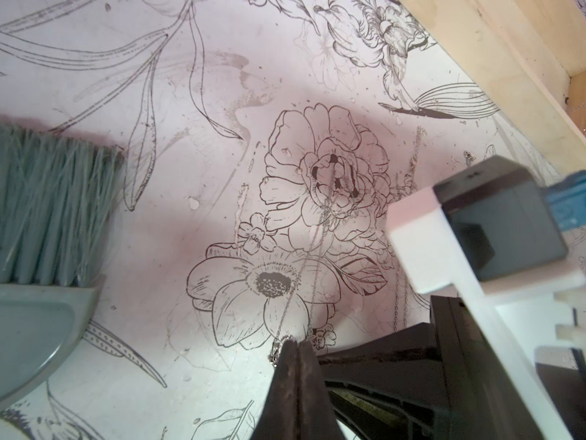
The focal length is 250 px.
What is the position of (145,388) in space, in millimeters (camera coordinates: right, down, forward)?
(-74, 80, 128)

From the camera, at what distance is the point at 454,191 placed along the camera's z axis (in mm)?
81

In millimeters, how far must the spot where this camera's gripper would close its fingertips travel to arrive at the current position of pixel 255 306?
61

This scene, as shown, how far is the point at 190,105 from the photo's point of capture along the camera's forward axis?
5.65 inches

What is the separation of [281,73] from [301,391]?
170mm

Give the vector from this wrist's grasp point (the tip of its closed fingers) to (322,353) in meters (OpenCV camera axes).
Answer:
(0.017, 0.035, 0.071)

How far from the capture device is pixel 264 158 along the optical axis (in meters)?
0.159

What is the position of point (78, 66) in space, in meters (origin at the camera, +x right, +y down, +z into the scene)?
(-0.107, -0.072, 0.124)

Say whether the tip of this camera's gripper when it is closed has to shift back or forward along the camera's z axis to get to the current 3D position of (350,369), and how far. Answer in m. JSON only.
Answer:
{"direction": "forward", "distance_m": 0.036}

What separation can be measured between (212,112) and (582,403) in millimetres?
215

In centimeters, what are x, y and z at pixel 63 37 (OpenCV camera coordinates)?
(-11.3, -8.4, 12.3)

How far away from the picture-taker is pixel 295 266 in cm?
16.3

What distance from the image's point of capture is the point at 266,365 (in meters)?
0.152

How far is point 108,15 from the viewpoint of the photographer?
0.130m

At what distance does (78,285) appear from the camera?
0.375 feet

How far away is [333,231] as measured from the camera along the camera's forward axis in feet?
0.577

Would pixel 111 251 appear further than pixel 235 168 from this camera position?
No

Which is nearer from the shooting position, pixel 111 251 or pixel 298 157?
pixel 111 251

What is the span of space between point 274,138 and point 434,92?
0.563ft

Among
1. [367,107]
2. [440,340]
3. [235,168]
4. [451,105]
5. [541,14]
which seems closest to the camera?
[440,340]

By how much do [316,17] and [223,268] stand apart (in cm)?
18.1

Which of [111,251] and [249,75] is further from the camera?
[249,75]

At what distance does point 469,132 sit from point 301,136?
7.51 inches

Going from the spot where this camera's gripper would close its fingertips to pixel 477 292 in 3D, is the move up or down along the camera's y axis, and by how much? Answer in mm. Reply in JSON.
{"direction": "up", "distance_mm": 26}

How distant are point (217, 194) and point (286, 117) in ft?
0.223

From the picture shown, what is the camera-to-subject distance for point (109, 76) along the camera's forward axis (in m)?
0.129

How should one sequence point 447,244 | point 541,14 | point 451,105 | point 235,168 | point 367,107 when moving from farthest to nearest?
point 541,14
point 451,105
point 367,107
point 235,168
point 447,244
